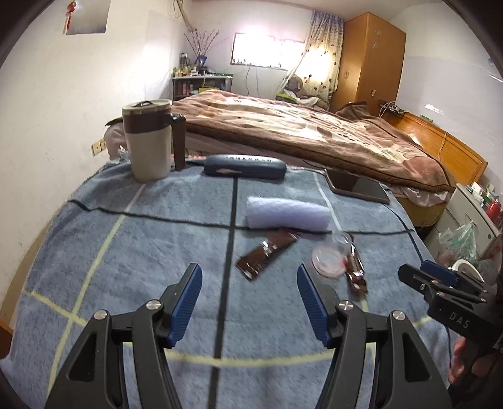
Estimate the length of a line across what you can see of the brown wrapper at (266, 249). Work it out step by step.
Physical size ≈ 2.5 cm
Endpoints: (261, 243), (275, 259)
Size in pixels = √((275 − 261)² + (259 − 243)²) = 21 px
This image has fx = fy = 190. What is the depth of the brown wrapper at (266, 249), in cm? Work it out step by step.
Distance from the camera = focal length × physical size / size in pixels = 190 × 2.5 / 21 = 22.6 cm
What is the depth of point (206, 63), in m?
1.990
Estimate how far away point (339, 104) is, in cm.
195.4
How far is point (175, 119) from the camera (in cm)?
24.0
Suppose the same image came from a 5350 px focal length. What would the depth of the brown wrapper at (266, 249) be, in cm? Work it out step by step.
Distance from the camera = focal length × physical size / size in pixels = 5350 × 2.5 / 21 = 636.9 cm
